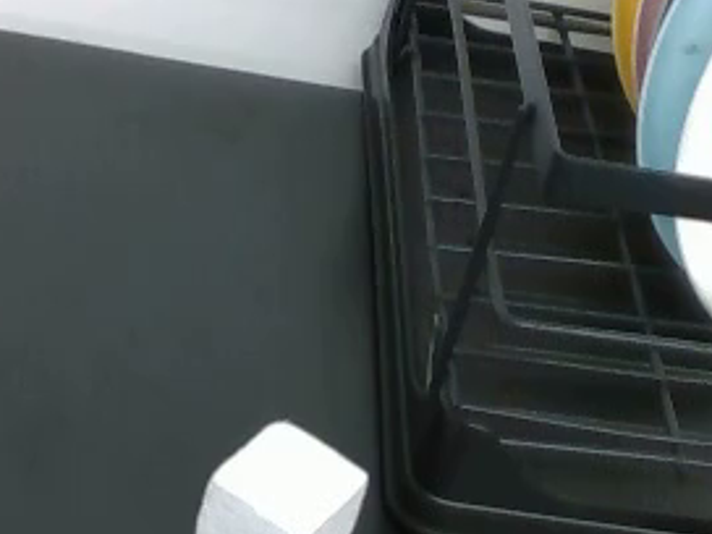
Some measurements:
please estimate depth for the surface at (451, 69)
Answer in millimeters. 704
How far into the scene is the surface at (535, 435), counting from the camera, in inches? 19.5
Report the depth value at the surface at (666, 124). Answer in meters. 0.529
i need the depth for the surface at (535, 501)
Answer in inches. 19.0
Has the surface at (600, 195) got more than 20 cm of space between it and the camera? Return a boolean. true
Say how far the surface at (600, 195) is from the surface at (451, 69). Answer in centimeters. 30.4
